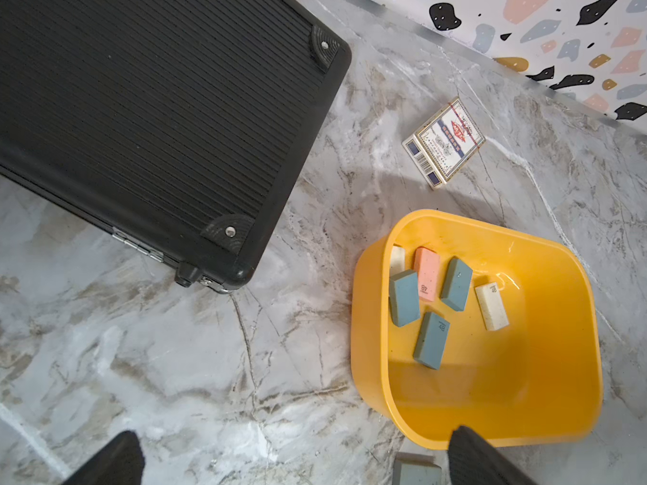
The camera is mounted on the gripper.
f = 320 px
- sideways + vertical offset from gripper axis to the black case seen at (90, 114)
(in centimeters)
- The sideways and vertical offset from the gripper's axis to the black case seen at (90, 114) is 11.5 centimeters to the left and 7.5 centimeters up.
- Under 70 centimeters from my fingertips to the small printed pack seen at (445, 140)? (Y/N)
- Y
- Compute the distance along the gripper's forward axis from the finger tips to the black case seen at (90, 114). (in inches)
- About 5.3 inches along the axis.
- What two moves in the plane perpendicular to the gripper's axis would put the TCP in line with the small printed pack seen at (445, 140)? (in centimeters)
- Shift 15.6 centimeters to the right and 4.1 centimeters up.
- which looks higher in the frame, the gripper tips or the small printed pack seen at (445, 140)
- The small printed pack seen at (445, 140) is higher in the frame.
